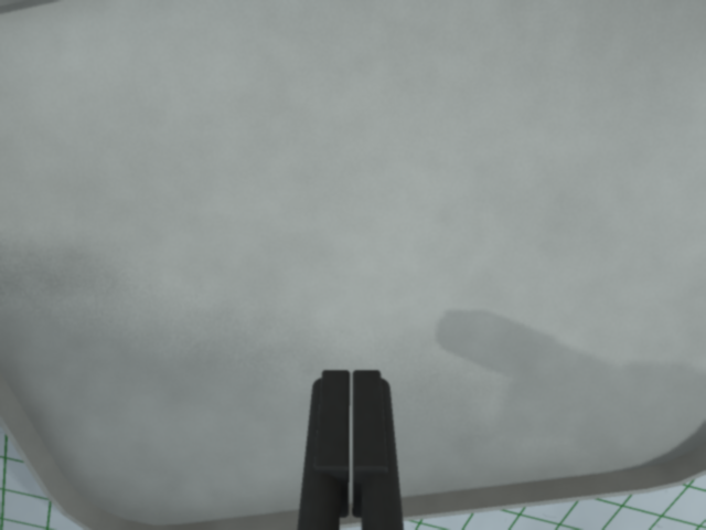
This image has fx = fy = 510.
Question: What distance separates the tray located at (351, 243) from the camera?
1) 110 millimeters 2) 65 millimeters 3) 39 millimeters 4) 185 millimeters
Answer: 4)

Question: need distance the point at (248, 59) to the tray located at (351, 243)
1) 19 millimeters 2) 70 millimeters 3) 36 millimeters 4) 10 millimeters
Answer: 2)

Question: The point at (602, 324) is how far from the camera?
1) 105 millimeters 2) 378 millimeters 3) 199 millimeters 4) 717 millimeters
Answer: 3)

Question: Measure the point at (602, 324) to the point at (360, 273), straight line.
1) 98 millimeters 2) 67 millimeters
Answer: 1)

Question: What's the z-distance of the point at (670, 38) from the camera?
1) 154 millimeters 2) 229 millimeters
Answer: 1)

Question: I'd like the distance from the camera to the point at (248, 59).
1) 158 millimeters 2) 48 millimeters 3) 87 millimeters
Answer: 1)

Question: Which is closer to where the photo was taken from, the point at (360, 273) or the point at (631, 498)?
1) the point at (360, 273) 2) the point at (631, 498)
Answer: 1)

